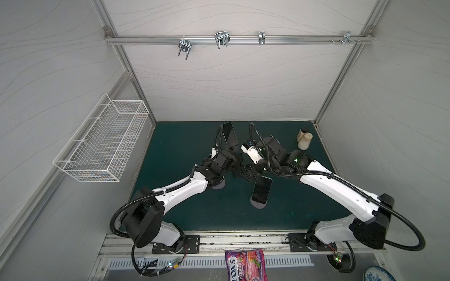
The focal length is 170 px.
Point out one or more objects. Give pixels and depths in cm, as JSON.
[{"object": "black round stand back", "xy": [230, 149], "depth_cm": 109.3}, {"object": "white salt shaker beige cap", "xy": [304, 144], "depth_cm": 106.3}, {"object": "pink Fox's candy bag", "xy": [250, 265], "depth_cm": 67.8}, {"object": "grey round stand front", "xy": [260, 205], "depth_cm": 85.4}, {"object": "black phone", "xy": [227, 128], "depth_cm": 102.2}, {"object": "white wire basket", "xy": [100, 148], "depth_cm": 69.6}]
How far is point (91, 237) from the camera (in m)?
0.688
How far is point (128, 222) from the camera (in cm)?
44.4
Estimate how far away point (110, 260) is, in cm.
71.5
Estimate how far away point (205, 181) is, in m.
0.575
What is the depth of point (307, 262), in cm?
71.5
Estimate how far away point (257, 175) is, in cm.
64.0
